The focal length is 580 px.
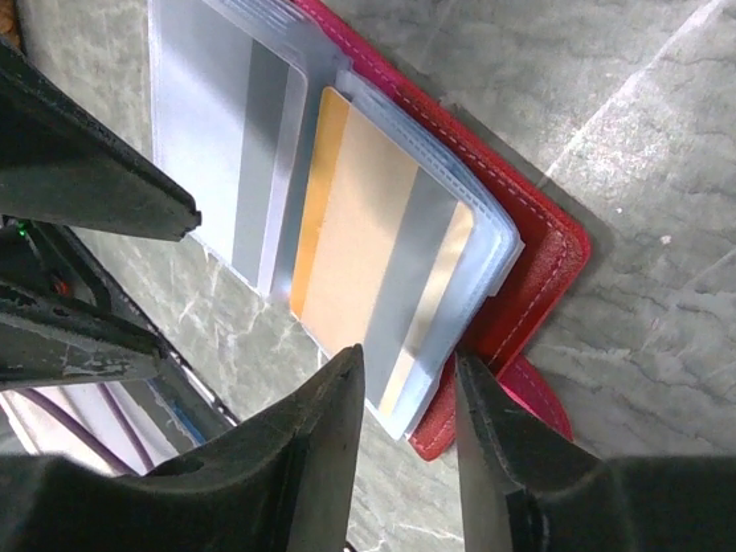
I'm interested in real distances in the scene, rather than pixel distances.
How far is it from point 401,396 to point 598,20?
0.110 meters

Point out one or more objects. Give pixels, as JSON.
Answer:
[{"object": "clear sleeves", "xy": [494, 238]}]

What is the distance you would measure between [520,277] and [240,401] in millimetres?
224

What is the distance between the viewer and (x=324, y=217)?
0.162 metres

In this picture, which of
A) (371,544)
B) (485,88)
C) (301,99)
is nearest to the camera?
(485,88)

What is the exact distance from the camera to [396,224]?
0.459ft

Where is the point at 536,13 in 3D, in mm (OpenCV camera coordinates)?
(32, -49, 105)

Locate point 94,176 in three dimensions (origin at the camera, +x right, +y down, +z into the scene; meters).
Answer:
(-0.062, -0.023, 0.139)

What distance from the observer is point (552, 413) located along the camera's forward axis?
13.6cm

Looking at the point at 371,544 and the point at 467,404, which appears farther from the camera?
the point at 371,544

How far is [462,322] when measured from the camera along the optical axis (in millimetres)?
134

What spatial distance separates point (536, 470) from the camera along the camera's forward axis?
2.79 inches

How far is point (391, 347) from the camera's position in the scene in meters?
0.161

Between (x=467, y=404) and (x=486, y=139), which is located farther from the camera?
(x=486, y=139)

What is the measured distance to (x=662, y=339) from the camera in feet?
0.359

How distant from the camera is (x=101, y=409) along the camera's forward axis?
642 mm

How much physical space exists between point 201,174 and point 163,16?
0.154 ft

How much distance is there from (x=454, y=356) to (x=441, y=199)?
0.043 meters
